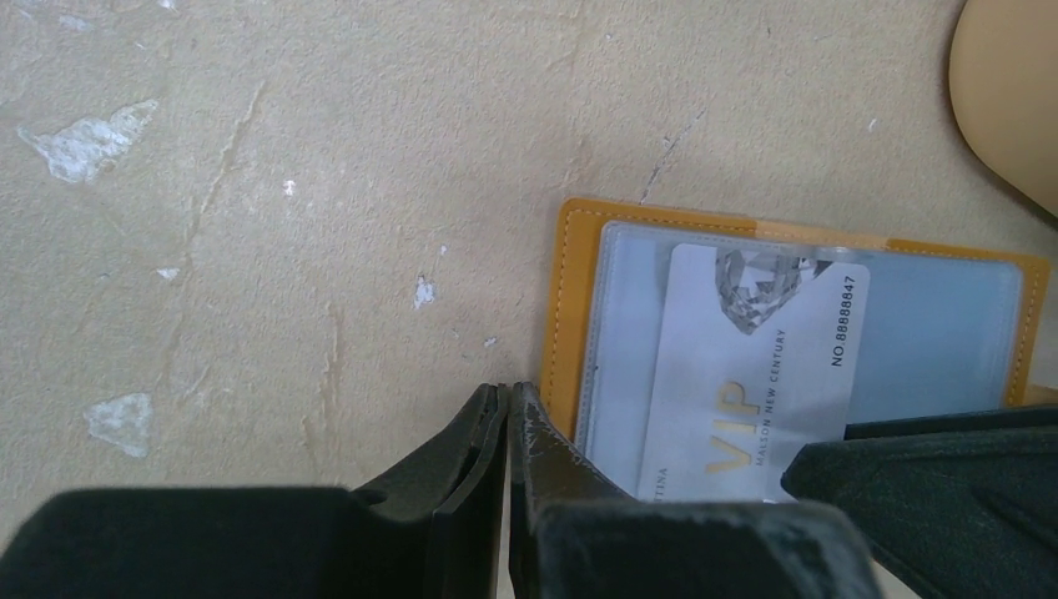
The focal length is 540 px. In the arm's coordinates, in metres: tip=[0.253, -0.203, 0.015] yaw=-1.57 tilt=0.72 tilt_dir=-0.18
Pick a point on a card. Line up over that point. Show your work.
Card: pixel (761, 318)
Going straight down, the gripper lands at: (507, 390)
Gap right in the picture ≈ 0.067 m
Gap up in the picture ≈ 0.022 m
Picture right, in the arm's axes = (cos(yaw), sin(yaw)) = (cos(-1.57), sin(-1.57)) = (0.001, -1.000)
Picture up, in the arm's axes = (-sin(yaw), cos(yaw)) = (1.000, 0.001)
Move = gap right * picture right + gap up * picture up = 0.067 * (0.001, -1.000) + 0.022 * (1.000, 0.001) = (0.022, -0.067) m
New position = tip + move = (0.253, -0.203) + (0.022, -0.067) = (0.275, -0.270) m
Distance to move = sqrt(0.022^2 + (-0.067)^2) = 0.071 m
Lined up before the move (within 0.02 m)? 0.071 >= 0.02, so no
